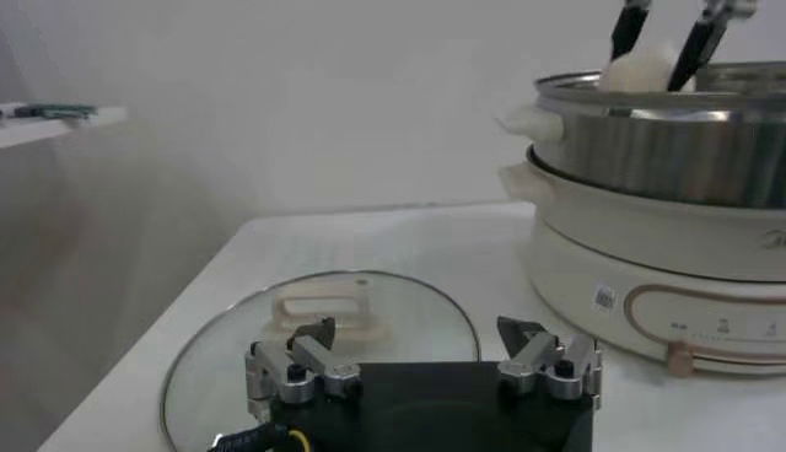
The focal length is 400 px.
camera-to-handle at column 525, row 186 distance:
0.381 meters
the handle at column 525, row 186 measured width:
0.031 meters
